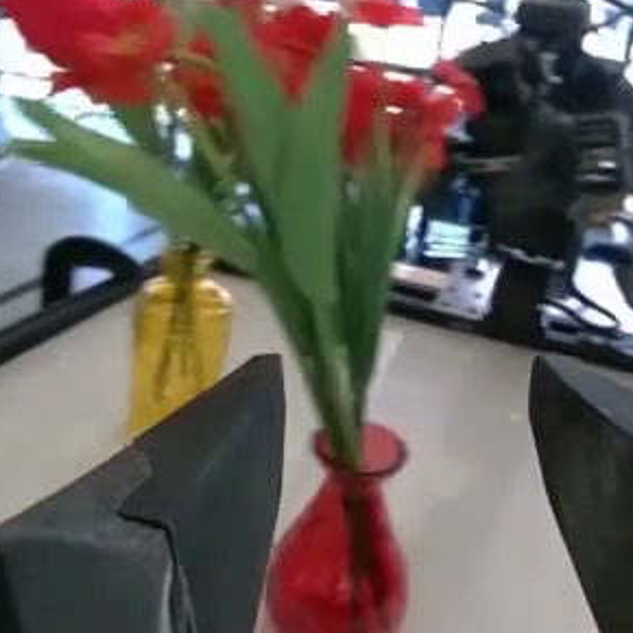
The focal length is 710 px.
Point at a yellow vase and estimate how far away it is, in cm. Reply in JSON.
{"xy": [177, 335], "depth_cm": 45.0}
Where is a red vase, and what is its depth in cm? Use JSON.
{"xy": [337, 564], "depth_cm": 31.3}
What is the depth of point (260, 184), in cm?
25.5
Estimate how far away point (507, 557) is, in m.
0.423
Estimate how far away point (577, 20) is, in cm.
53.6
